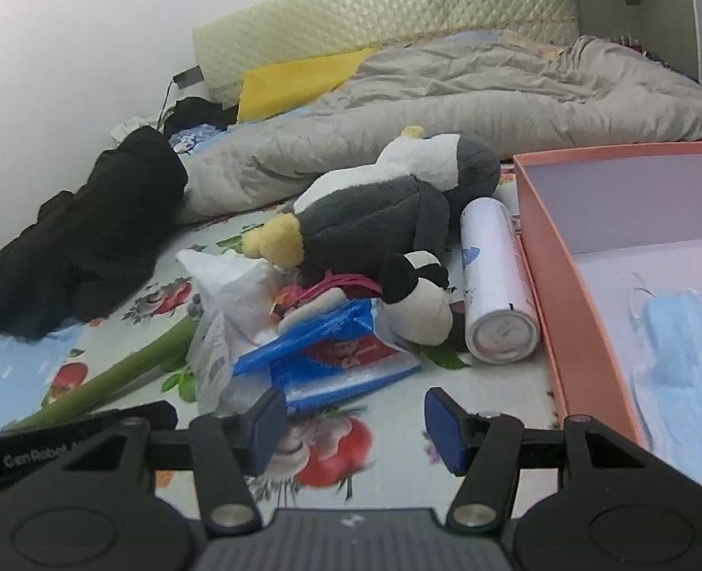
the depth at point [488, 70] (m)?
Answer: 0.818 m, roughly.
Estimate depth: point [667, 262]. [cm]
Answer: Its depth is about 34.2 cm.
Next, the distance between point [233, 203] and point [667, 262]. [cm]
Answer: My estimate is 68.5 cm.
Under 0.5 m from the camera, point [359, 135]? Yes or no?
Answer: no
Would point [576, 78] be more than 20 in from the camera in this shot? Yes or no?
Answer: yes
